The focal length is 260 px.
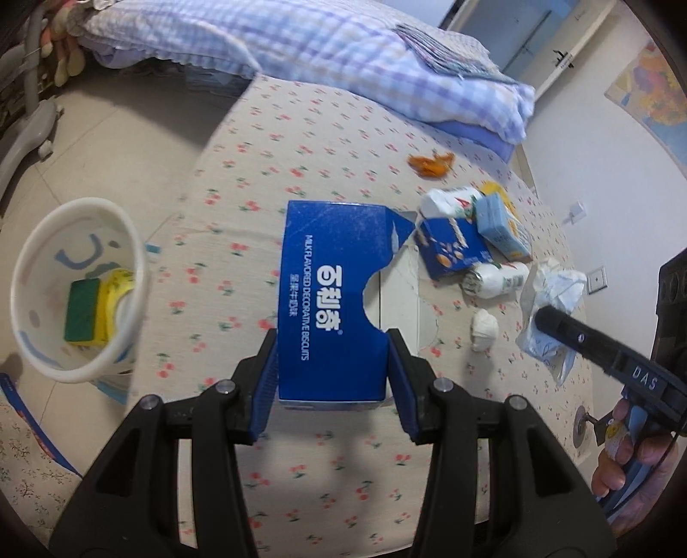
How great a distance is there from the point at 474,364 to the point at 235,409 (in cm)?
24.5

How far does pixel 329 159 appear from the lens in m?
0.281

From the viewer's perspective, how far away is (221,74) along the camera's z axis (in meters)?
0.654

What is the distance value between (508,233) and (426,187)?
0.399 feet

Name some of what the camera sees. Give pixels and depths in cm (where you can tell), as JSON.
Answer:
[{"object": "blue biscuit box", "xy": [330, 292], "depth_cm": 10.9}, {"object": "cherry-print tablecloth", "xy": [326, 141], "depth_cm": 29.4}, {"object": "white bin", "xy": [77, 292]}]

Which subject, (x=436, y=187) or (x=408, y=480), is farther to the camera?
(x=436, y=187)

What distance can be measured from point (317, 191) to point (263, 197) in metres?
0.055

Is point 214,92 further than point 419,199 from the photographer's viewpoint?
Yes

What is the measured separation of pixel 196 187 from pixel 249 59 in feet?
1.291

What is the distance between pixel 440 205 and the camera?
0.879 feet

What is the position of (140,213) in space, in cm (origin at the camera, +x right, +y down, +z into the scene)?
(-45.9, -13.6, 49.6)

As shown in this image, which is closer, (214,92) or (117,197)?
(117,197)

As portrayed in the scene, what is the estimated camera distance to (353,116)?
0.336 metres

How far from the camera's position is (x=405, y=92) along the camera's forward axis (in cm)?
34.3

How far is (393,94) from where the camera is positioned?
353 mm

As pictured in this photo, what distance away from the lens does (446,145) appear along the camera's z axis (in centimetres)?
38.9

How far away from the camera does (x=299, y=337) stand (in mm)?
106

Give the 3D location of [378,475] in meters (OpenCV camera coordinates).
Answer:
(0.036, 0.163, 0.160)
